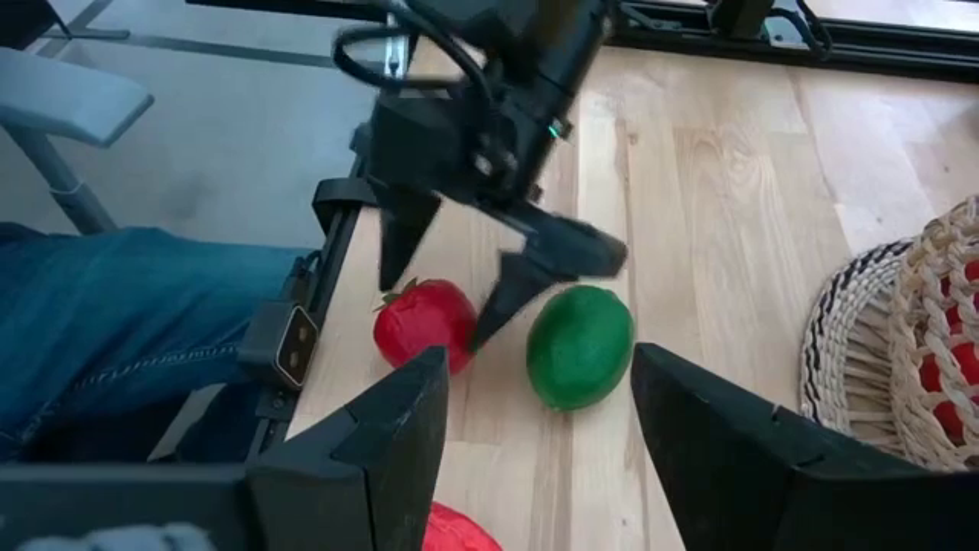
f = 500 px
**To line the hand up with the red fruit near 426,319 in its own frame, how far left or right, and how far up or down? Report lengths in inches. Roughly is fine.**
2 inches left / 3 inches down

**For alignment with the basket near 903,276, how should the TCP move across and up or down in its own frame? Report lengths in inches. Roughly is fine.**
9 inches right / 2 inches down

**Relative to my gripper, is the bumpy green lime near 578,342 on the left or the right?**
Right

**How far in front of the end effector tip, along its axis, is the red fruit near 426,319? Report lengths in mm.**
177 millimeters

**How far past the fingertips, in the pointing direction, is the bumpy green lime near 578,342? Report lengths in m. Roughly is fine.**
0.18 meters

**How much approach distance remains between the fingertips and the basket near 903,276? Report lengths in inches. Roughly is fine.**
7 inches

